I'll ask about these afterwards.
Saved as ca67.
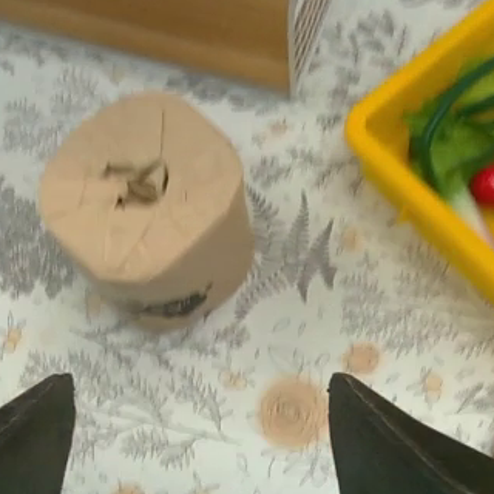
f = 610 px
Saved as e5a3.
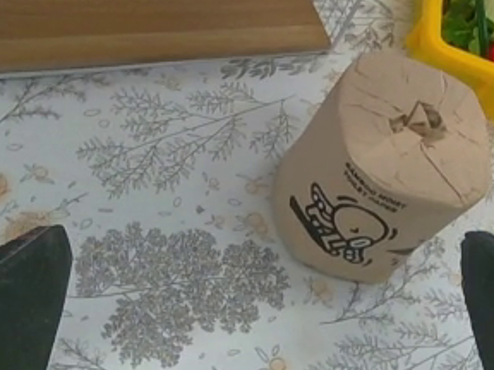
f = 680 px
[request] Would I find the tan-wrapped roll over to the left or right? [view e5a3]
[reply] right
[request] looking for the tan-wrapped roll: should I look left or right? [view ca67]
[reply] left
